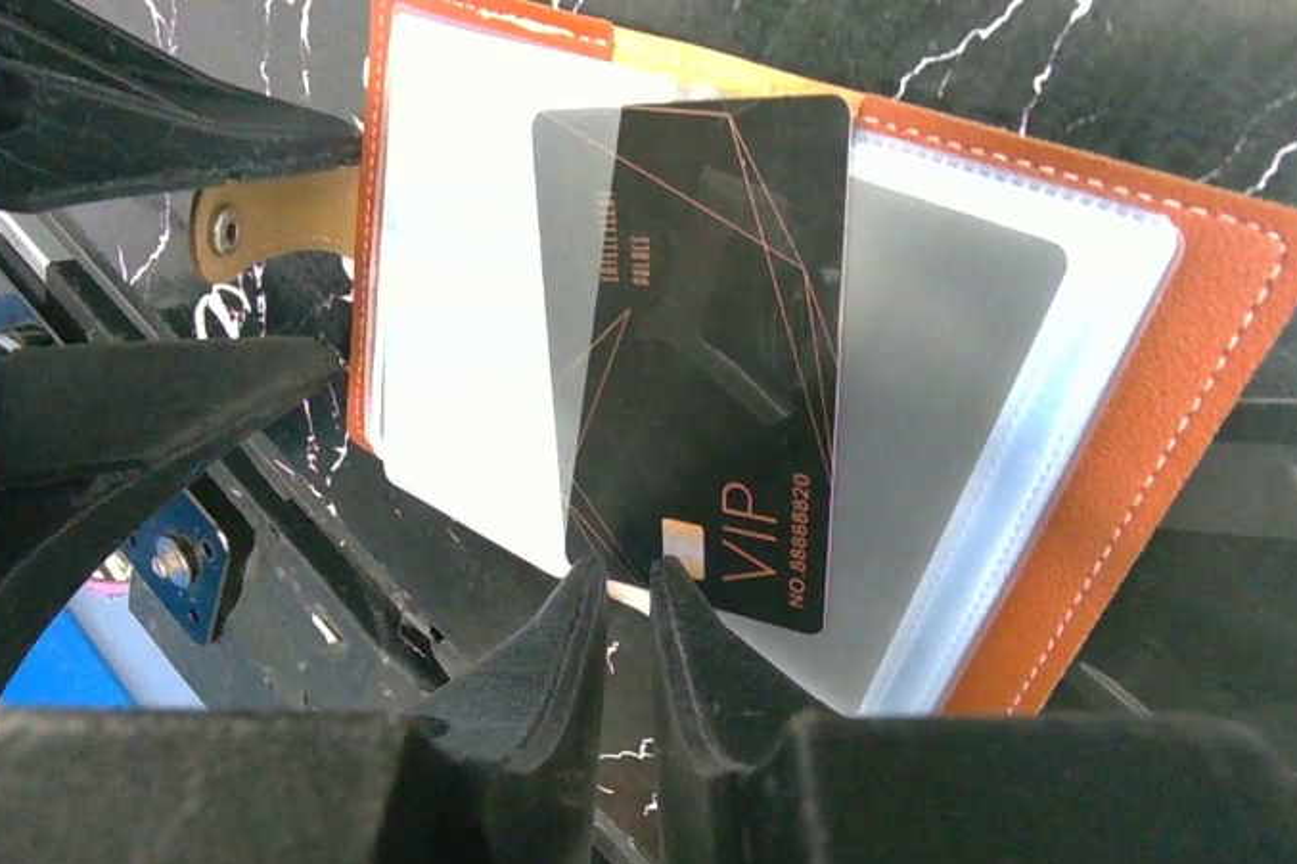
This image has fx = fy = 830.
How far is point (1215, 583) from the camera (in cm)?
11.4
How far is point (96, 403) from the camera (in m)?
0.166
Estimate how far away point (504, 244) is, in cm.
15.2
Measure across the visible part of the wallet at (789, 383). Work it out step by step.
Real span ≈ 16.8 cm
Edge pixels: (194, 221), (1177, 489)
Apparent span = sqrt((1177 - 194)^2 + (489 - 221)^2) = 1019 px
